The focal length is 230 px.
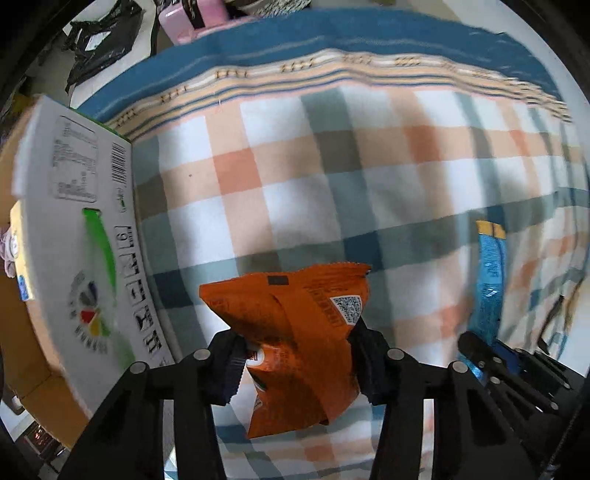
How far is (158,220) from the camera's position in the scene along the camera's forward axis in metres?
0.15

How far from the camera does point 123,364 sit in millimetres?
86

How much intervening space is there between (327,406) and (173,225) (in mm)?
150

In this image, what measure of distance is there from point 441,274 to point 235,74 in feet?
0.75

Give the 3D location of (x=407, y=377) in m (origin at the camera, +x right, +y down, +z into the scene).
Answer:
(0.037, 0.042, 0.061)

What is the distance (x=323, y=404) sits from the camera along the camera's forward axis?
0.251 ft

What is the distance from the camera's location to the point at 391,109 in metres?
0.14

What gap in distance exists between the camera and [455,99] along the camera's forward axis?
0.439ft

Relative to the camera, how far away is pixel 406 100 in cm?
13.7

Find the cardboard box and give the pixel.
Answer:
(73,235)

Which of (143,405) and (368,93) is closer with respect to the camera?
(143,405)

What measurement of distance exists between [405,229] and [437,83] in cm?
14.7

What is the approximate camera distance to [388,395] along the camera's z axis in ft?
0.20

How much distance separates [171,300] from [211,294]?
91 mm

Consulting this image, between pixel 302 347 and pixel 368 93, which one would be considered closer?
pixel 302 347

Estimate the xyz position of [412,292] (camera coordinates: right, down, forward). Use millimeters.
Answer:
(88, 32, 155)

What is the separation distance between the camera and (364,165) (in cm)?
14.3

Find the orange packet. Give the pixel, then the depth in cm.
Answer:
[295,332], 8.0 cm

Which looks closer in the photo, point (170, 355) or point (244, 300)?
point (244, 300)
